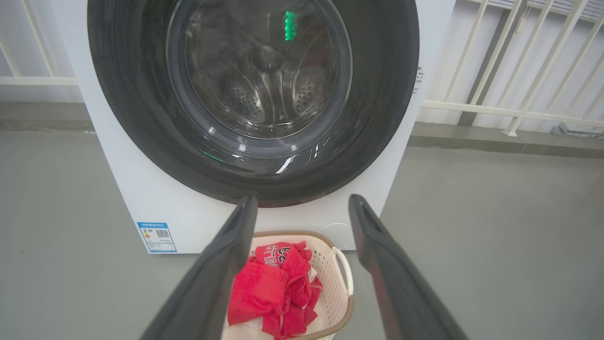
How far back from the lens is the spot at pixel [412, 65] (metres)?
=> 0.348 m or so.
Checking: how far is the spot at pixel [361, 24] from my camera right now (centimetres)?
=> I'd say 34.0 cm.
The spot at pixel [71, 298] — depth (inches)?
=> Approximately 16.9 in.
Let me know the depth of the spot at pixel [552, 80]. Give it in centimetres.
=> I'd say 127.2 cm.
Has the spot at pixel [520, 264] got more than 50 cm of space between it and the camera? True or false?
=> True
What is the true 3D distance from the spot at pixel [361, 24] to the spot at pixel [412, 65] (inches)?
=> About 4.0 in.
